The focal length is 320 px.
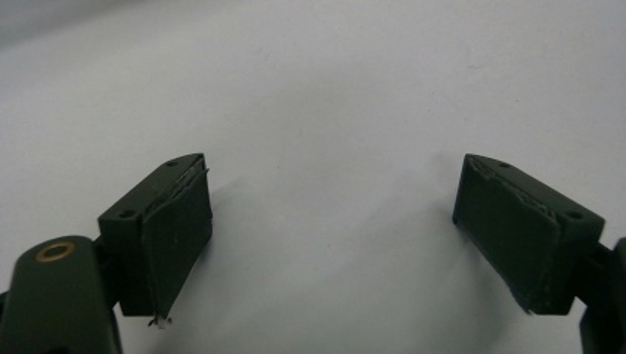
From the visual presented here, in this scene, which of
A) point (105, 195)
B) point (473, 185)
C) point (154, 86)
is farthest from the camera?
point (154, 86)

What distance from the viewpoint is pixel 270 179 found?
111 millimetres

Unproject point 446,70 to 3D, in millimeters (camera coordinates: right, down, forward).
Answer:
(56, -45, 134)

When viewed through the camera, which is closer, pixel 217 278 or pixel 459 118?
pixel 217 278

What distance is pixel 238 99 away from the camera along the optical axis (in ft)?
0.412

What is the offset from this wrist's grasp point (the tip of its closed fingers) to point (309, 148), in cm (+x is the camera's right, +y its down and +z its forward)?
(-1.1, -1.2, 0.5)

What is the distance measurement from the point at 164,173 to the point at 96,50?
0.314 ft

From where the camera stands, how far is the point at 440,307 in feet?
0.309

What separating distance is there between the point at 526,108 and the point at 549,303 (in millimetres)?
88

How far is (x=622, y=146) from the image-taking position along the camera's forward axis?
11.9 cm

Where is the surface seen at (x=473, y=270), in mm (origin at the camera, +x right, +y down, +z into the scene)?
(50, 29, 99)

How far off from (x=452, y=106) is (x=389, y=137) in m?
0.030

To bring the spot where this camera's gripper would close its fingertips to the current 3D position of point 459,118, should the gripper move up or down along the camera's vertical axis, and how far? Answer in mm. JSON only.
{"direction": "up", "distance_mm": 25}

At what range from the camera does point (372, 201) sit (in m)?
0.108

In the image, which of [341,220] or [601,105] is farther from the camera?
[601,105]

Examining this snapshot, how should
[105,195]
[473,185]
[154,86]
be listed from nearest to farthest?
1. [473,185]
2. [105,195]
3. [154,86]

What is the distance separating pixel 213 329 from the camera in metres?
0.090

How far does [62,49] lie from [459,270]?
177 mm

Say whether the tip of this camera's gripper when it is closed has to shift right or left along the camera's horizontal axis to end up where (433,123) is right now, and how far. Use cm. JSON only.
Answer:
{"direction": "right", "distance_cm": 3.6}

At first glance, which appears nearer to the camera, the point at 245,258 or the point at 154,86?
the point at 245,258

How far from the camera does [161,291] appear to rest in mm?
67

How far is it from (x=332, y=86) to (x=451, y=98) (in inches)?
1.87

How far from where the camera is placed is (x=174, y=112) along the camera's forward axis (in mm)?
122

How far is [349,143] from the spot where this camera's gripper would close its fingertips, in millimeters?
16

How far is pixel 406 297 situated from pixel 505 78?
10.1 centimetres

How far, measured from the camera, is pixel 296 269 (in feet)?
0.322

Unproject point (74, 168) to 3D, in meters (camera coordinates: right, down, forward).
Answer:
(-0.084, -0.003, 0.111)
